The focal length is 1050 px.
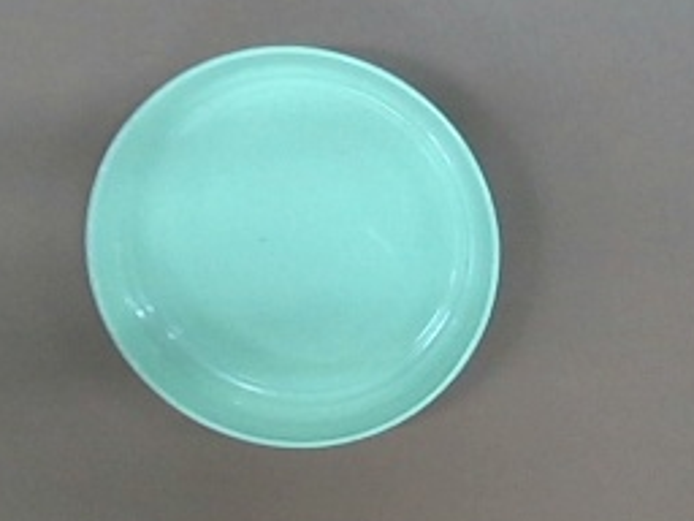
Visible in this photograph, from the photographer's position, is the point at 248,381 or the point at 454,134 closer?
the point at 454,134

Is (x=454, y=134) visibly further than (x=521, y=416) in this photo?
No

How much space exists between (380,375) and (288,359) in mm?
48

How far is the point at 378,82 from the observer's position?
491 millimetres

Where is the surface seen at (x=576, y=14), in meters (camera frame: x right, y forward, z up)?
(0.109, 0.491, 0.116)

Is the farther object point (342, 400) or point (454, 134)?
point (342, 400)

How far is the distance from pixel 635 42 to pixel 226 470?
30.6cm

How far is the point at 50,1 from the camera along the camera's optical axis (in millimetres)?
518

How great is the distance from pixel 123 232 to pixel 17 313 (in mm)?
82

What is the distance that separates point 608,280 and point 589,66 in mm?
107

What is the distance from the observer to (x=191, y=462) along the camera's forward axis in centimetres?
57.0

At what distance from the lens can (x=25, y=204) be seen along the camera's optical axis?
54.5cm

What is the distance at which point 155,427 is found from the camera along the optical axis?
567mm

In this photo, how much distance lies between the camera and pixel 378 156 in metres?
0.514

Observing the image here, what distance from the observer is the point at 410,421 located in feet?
1.806

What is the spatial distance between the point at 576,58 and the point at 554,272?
0.350 feet

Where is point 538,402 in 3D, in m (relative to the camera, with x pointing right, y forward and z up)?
(0.100, 0.540, -0.074)

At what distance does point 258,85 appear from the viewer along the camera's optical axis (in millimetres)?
507

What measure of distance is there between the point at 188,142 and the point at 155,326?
9.5cm

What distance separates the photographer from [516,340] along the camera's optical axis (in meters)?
0.533

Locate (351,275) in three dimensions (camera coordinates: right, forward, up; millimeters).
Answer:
(3, 530, -8)
